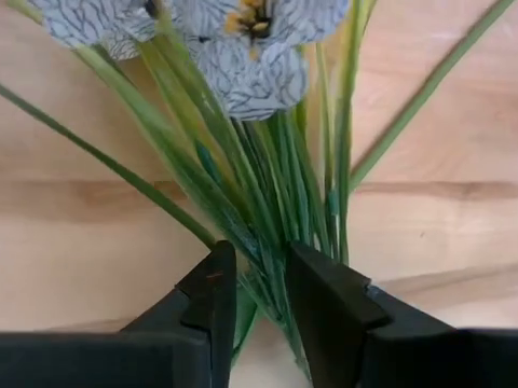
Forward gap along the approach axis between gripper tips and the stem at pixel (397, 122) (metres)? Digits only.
0.064
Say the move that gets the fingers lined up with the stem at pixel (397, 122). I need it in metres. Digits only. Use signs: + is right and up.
0.068, 0.034
